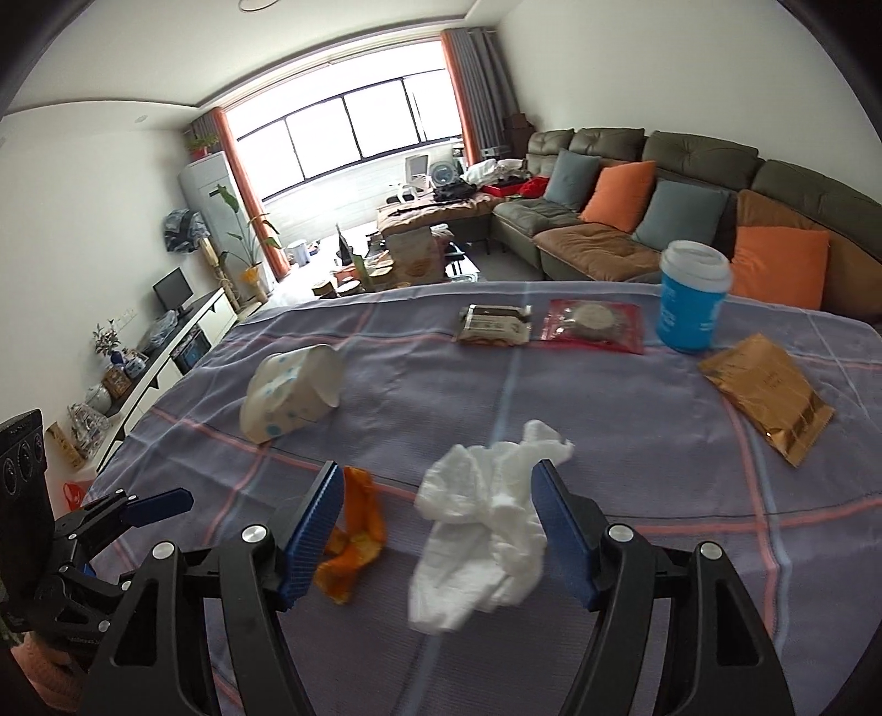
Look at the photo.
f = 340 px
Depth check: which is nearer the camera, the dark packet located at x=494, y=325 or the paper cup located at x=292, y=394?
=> paper cup
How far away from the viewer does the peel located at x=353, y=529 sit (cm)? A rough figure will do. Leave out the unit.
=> 16
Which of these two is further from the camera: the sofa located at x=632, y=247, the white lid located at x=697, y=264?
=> sofa
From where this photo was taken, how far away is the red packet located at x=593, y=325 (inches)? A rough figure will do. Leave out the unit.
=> 10
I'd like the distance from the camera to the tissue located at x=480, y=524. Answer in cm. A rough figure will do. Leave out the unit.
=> 15
